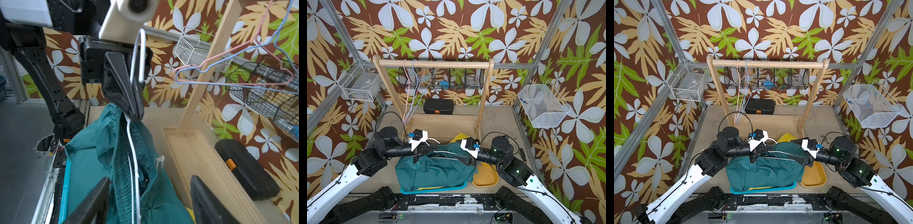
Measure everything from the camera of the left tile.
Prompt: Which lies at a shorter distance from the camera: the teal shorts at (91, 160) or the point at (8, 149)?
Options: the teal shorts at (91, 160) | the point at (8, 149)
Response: the teal shorts at (91, 160)

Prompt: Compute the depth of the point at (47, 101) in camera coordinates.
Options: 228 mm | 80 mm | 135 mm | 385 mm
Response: 385 mm

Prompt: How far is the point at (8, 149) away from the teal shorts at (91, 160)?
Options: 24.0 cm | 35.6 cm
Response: 35.6 cm

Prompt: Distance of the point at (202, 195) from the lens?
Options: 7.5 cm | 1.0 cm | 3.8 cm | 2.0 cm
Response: 7.5 cm

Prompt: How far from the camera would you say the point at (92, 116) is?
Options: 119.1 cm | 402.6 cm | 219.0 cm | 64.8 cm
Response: 64.8 cm

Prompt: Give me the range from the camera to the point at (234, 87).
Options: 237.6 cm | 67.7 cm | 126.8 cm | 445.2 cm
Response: 67.7 cm

